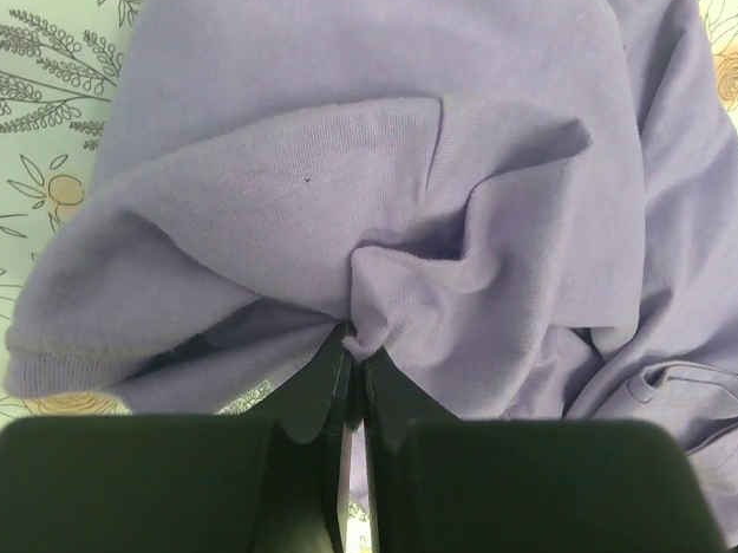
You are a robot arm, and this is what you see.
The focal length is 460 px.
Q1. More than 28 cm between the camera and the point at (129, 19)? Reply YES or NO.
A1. NO

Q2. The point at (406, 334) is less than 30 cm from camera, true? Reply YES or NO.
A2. YES

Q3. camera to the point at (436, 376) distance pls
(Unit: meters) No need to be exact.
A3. 0.16 m

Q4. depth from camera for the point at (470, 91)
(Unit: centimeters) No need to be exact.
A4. 15 cm

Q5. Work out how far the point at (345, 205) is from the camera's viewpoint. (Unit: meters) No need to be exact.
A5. 0.13 m

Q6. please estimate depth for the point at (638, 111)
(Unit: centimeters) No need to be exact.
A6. 21 cm

